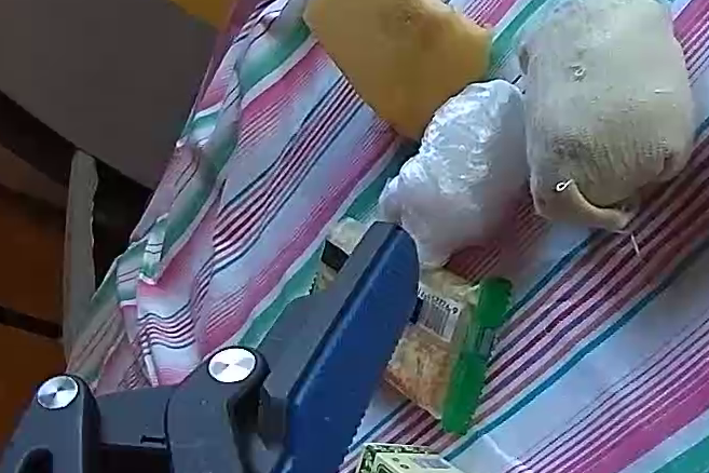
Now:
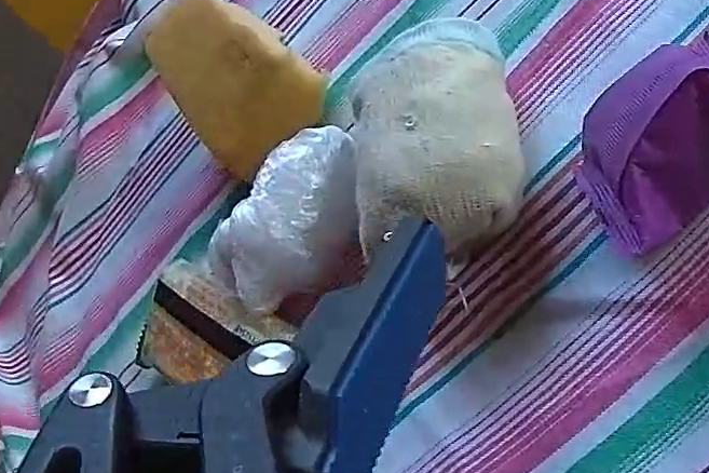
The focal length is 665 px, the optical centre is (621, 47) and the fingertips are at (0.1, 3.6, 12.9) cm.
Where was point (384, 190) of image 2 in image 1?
[555, 141]
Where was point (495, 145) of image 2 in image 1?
[664, 90]
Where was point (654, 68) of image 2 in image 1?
out of view
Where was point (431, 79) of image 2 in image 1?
[596, 28]
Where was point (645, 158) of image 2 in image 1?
out of view
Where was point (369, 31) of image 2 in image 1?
out of view
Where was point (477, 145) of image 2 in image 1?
[646, 91]
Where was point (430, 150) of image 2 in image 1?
[599, 99]
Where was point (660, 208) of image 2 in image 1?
out of view
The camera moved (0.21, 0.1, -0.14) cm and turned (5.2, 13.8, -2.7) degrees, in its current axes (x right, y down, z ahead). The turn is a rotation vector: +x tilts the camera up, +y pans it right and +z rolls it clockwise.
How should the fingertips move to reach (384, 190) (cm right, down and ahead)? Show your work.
In image 1: (555, 141)
Lens distortion: too large to triangulate
Depth by eye ≈ 17.7 cm
Right of the camera ≈ -6.7 cm
Down from the camera ≈ 4.1 cm
Offset = (right, down, depth) - fingertips = (-6.7, 4.1, 17.7) - (0.1, 3.6, 12.9) = (-6.8, 0.5, 4.8) cm
Would closing now pinch that exact spot? no
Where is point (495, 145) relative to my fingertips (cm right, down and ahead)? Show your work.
In image 1: (664, 90)
Lens distortion: small
With the camera's turn undone = (664, 90) rotated by (-5.2, -13.8, 2.7) degrees = (498, 151)
Disparity in y = 151 - 145 = 6 px, too small to triangulate
Depth by eye ≈ 18.6 cm
Right of the camera = (x - centre x) · depth / focal length = (495 - 621) · 18.6 / 665 = -3.5 cm
Down from the camera = (y - centre y) · depth / focal length = (145 - 47) · 18.6 / 665 = 2.7 cm
Offset = (right, down, depth) - fingertips = (-3.5, 2.7, 18.6) - (0.1, 3.6, 12.9) = (-3.6, -0.9, 5.7) cm
Would closing now pinch that exact spot? no
